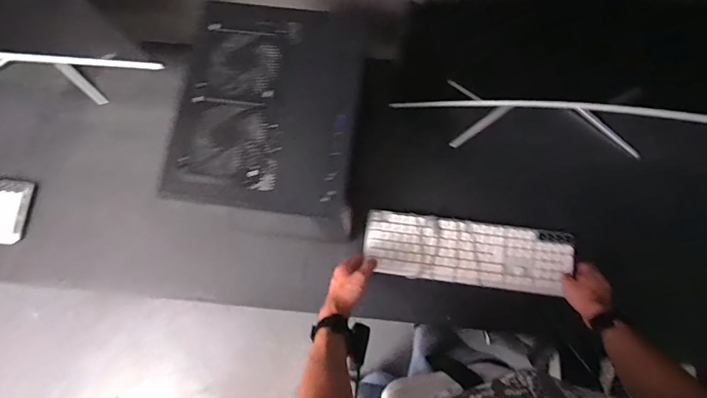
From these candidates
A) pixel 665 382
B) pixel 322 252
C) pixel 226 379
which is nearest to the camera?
pixel 665 382

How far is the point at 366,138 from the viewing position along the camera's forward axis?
3.641ft

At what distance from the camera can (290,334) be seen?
5.052ft

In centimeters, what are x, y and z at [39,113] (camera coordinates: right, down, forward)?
(-74.3, -20.3, 98.4)

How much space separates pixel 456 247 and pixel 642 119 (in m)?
0.513

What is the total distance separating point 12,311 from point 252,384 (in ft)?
3.553

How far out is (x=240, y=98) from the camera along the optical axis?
2.110ft

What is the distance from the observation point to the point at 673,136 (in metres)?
0.915

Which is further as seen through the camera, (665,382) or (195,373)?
(195,373)

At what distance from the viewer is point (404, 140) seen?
1103mm

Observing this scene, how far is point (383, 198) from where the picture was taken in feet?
3.833

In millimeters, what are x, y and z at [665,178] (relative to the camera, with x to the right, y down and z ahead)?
(756, -49, 991)

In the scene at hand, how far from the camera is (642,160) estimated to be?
97.1 centimetres

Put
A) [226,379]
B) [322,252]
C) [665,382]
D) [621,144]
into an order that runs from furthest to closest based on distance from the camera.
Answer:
[226,379] > [621,144] > [322,252] > [665,382]

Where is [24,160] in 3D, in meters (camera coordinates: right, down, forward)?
(-0.762, -0.090, 0.965)

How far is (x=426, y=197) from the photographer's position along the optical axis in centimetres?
116.0

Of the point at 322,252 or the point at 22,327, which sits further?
the point at 22,327

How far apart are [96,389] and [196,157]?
1515 mm

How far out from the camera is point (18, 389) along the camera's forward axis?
5.540 feet

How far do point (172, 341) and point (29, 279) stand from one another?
0.820 metres

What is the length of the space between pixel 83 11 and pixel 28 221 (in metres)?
0.504

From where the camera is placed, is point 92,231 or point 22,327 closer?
point 92,231

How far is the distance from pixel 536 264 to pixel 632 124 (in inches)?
15.67
